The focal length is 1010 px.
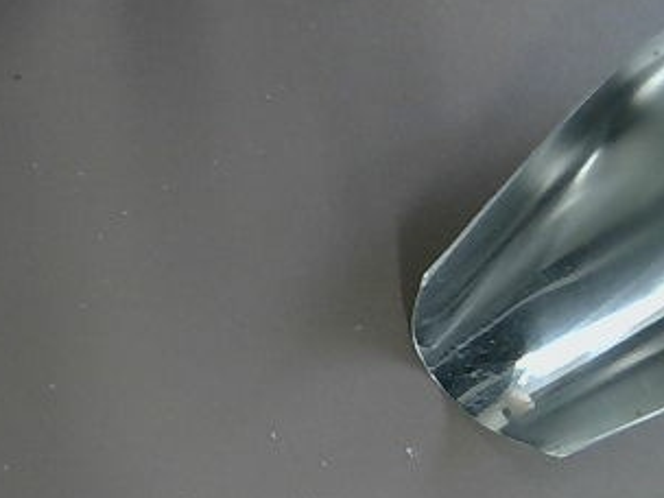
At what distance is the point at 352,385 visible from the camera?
320 millimetres

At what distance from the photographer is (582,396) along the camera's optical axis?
12.53 inches

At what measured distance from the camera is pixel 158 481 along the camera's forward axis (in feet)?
1.026

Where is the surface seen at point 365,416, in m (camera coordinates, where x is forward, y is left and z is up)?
(0.321, -0.011, -0.053)

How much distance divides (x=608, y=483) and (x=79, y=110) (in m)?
0.205

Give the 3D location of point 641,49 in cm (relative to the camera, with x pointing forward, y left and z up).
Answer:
(32.2, -9.2, 6.0)

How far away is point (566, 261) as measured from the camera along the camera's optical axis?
1.011ft

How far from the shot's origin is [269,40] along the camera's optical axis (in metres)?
0.316

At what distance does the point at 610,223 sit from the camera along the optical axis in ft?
1.011

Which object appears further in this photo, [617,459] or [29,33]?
[617,459]

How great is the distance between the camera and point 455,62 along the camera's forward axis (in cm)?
32.3

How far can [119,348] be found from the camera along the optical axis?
311 mm

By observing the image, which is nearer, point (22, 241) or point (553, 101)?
point (22, 241)

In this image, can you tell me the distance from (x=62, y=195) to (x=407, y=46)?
11.6 cm

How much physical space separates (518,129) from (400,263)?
5.5 centimetres

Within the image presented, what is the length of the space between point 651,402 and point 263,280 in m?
0.125

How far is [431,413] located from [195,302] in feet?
0.272

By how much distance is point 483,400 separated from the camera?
12.55 inches

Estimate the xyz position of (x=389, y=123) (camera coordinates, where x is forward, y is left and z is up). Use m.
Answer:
(0.321, -0.017, 0.039)

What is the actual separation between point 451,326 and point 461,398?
0.079 ft

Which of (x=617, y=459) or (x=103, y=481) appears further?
(x=617, y=459)
